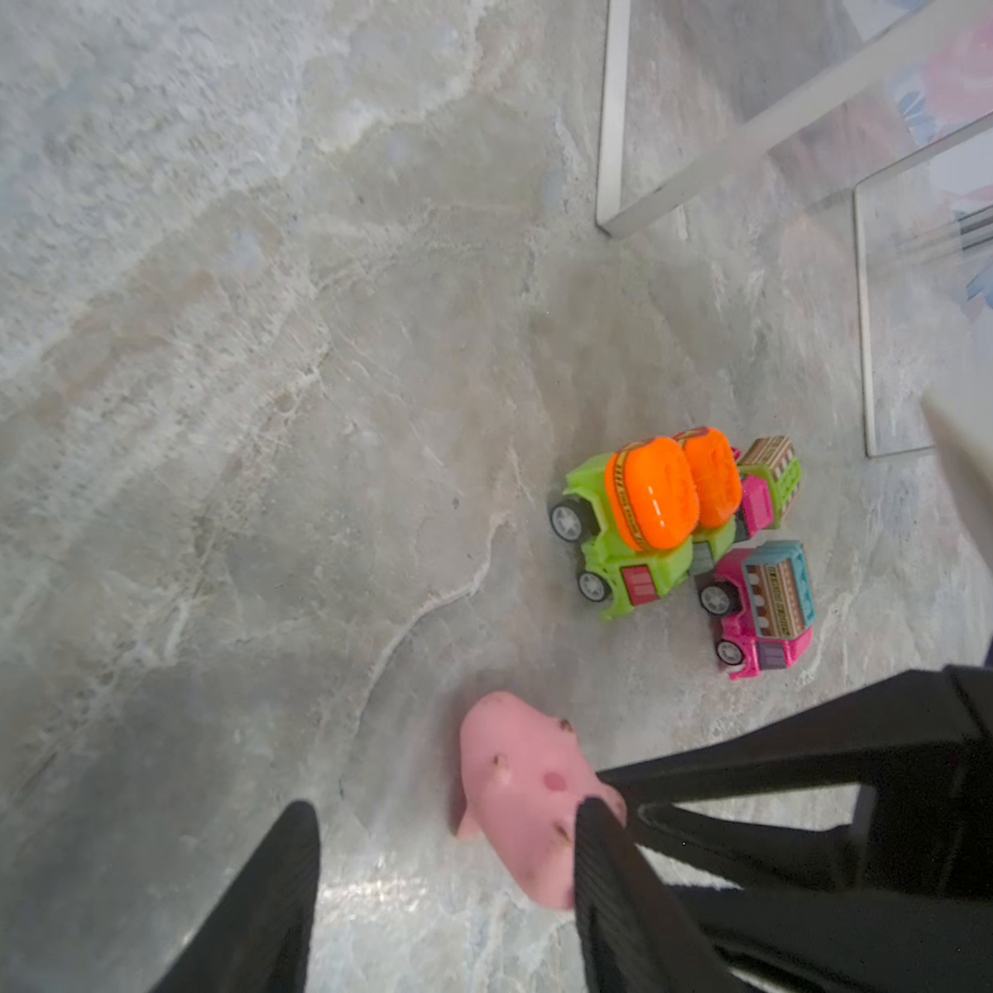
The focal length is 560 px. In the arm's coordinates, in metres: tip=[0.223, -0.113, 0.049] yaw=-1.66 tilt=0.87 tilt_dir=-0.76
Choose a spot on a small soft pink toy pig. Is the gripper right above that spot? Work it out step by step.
Small soft pink toy pig: at (529, 780)
Spot straight below the gripper: (334, 773)
Gap right in the image ≈ 0.037 m
Gap up in the image ≈ -0.002 m
Image right, in the arm's axes = (cos(yaw), sin(yaw)) = (cos(-1.66), sin(-1.66)) = (-0.089, -0.996)
Image up, in the arm's axes = (-sin(yaw), cos(yaw)) = (0.996, -0.089)
Move = gap right × image right + gap up × image up = 0.037 × (-0.089, -0.996) + (-0.002) × (0.996, -0.089) = (-0.005, -0.037) m
Target = tip + move = (0.223, -0.113) + (-0.005, -0.037) = (0.218, -0.150) m
Length of the move = √((-0.005)² + (-0.037)²) = 0.037 m
Lined up (within 0.02 m)? 0.037 ≥ 0.02, so no
